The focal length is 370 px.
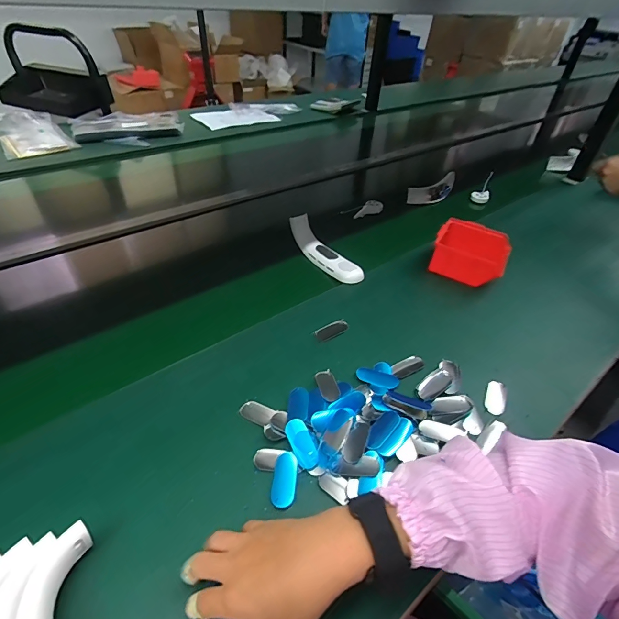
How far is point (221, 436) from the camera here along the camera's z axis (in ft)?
1.477

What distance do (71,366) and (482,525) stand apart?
68.1cm

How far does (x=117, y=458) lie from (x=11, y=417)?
0.993 ft

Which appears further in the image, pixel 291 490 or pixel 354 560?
pixel 291 490

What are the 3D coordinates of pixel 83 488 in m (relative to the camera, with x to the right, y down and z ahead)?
(-0.241, 0.191, 0.395)

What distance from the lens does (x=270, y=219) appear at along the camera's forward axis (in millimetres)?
2149

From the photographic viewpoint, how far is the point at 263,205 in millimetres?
2100

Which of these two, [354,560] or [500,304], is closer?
[354,560]

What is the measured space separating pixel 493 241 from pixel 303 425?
0.538 meters

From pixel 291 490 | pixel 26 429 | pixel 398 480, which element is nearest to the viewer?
pixel 398 480

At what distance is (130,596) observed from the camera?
332 millimetres

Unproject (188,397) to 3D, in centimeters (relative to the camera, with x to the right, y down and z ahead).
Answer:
(-15.7, 11.5, 48.2)

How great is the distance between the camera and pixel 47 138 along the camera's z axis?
104.1 centimetres

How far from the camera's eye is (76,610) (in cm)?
31.4

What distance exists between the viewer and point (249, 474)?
416mm

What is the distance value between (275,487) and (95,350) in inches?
18.84

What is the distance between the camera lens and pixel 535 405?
0.520 m

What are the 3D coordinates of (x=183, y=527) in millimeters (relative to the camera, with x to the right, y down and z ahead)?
(-130, 225, 381)

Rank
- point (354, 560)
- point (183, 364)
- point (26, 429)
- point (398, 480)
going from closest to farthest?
point (354, 560), point (398, 480), point (183, 364), point (26, 429)

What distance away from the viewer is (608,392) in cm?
115.6

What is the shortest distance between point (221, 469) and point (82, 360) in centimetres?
41.2

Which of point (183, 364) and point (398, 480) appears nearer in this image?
point (398, 480)

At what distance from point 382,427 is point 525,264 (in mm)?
503
